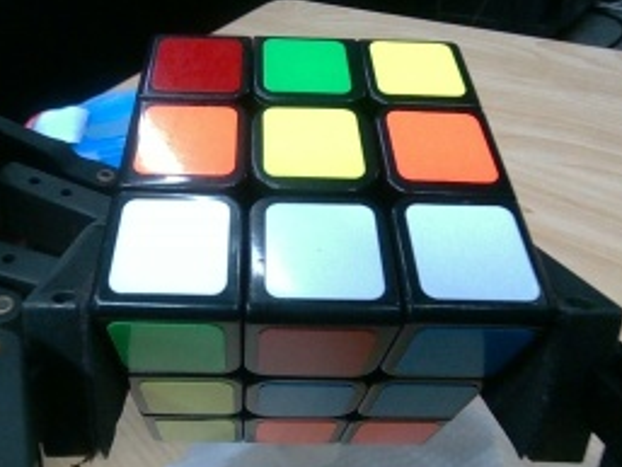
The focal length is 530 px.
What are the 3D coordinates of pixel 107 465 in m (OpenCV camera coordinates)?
(-0.091, 0.104, 0.226)

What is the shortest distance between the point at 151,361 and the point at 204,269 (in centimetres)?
1.7

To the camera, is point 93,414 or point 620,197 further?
point 620,197

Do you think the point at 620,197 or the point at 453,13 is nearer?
the point at 620,197

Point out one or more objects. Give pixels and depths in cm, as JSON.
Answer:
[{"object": "puzzle cube", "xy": [308, 238], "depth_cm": 7.2}]

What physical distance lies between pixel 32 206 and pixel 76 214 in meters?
0.014

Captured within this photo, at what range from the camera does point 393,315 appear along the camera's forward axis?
68mm

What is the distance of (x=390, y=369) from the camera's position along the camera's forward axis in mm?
79

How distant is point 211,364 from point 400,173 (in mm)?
39

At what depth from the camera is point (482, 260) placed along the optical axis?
0.244 feet

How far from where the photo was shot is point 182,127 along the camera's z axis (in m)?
0.080

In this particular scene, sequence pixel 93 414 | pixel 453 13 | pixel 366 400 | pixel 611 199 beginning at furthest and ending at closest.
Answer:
pixel 453 13
pixel 611 199
pixel 366 400
pixel 93 414

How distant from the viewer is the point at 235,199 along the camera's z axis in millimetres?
74

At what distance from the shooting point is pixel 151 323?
6.5cm

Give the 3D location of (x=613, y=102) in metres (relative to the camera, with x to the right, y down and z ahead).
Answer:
(0.195, -0.085, 0.369)

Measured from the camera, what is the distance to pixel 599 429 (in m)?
0.075

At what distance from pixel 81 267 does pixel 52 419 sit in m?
0.021

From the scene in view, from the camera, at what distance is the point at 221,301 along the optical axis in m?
0.065
